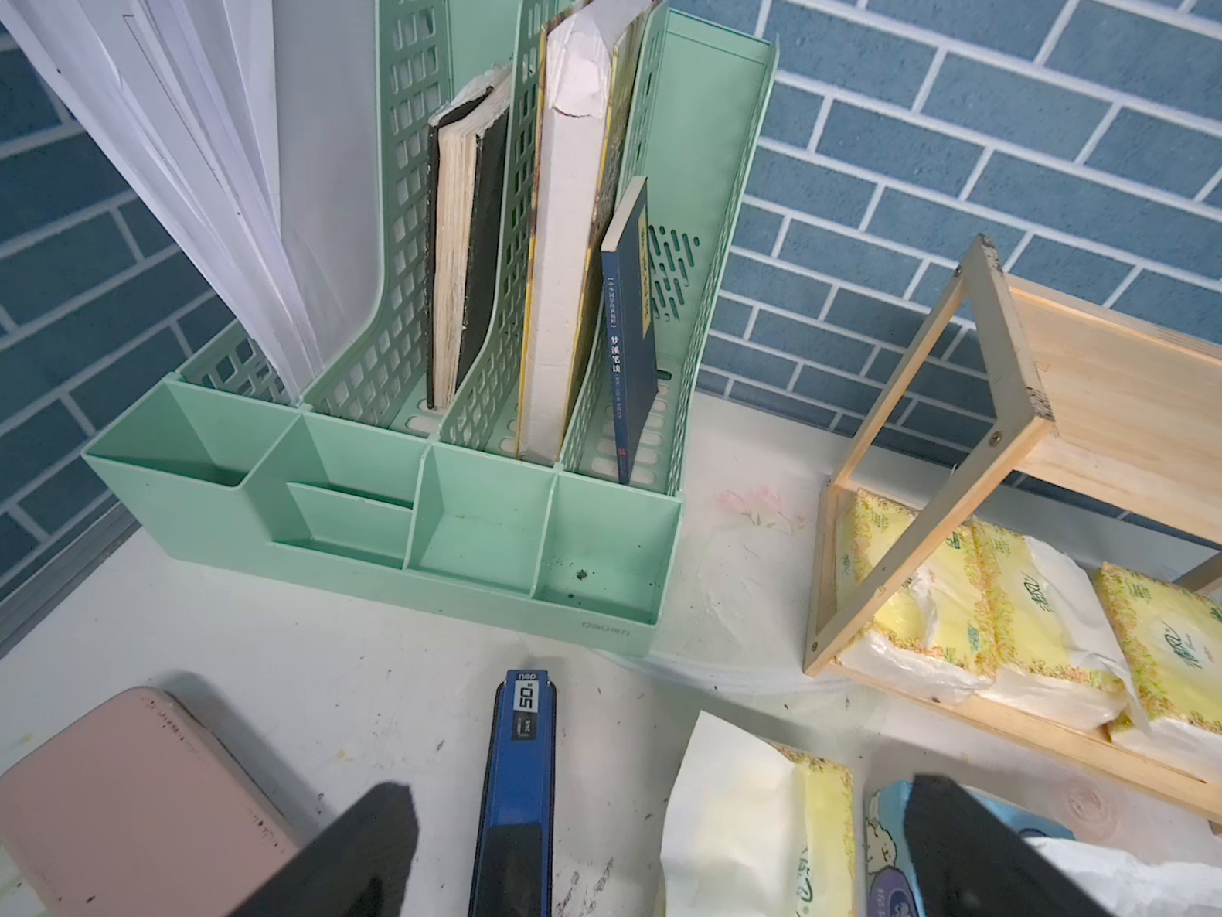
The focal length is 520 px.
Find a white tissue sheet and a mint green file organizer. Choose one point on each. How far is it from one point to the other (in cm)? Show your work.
White tissue sheet: at (735, 811), depth ≈ 26.9 cm
Mint green file organizer: at (308, 492), depth ≈ 32.4 cm
Difference across the image ≈ 30.1 cm
Depth difference = 32.4 − 26.9 = 5.5 cm
Straight-line distance = √(difference across the image² + depth difference²) = √(30.1² + 5.5²) = 30.6 cm
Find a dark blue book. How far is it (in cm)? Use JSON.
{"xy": [622, 250], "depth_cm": 33.4}
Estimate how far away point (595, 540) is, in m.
0.372
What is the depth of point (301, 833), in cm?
26.8
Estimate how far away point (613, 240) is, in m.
0.319
